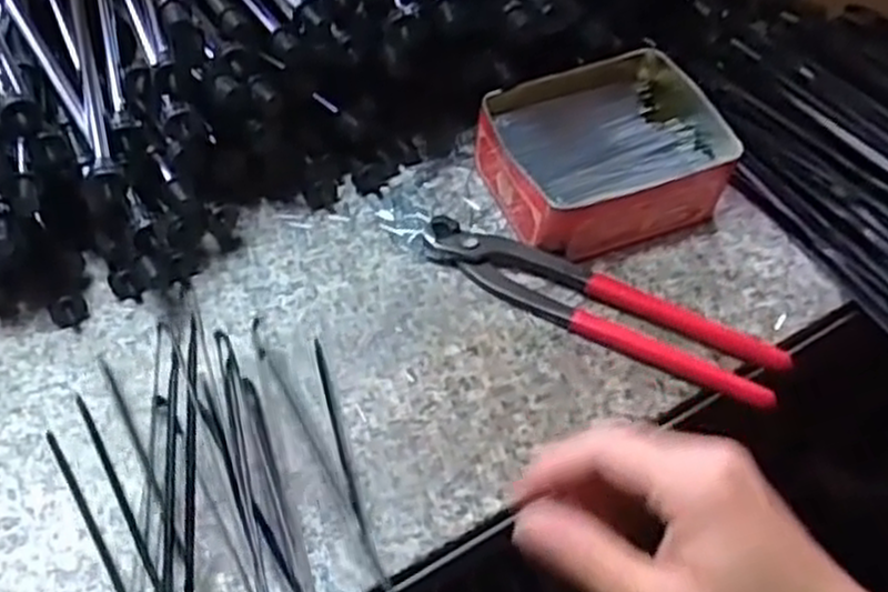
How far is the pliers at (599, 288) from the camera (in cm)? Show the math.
Opposite edges: (424, 243), (774, 393)
Real span across the view ≈ 20.3 cm
Apparent span = √((774 − 424)² + (393 − 243)²) = 381 px
Focal length ≈ 860 px
Depth = focal length × real span / apparent span = 860 × 20.3 / 381 = 45.8 cm
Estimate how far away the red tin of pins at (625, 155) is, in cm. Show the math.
Opposite edges: (490, 193), (727, 123)
Real span across the view ≈ 14.2 cm
Apparent span = √((727 − 490)² + (193 − 123)²) = 247 px
Depth = focal length × real span / apparent span = 860 × 14.2 / 247 = 49.4 cm
